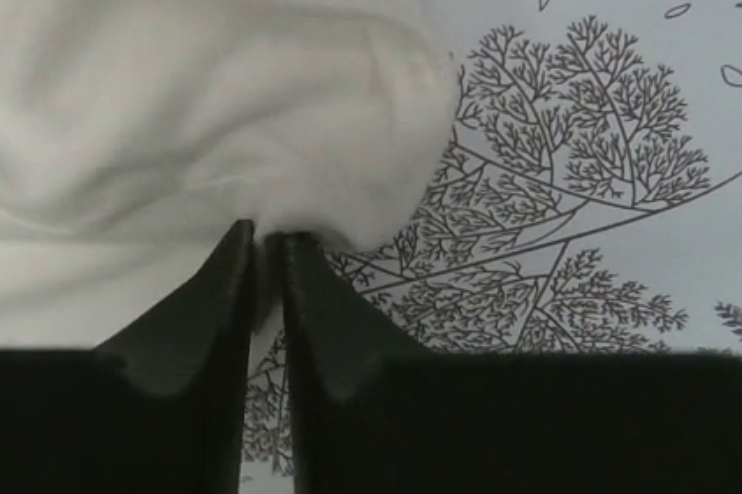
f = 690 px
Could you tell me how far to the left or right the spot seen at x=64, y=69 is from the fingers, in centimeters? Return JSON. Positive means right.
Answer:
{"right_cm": -4.2}
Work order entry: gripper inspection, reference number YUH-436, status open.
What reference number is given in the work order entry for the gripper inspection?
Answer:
YUH-436
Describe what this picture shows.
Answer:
A dark two-fingered gripper is at a piece of soft white fabric lying over a pale surface printed with dark, branching plant patterns.
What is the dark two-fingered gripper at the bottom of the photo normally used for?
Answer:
It is used to grasp and hold objects.
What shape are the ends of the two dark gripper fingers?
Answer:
Tapered, narrowing toward the tips
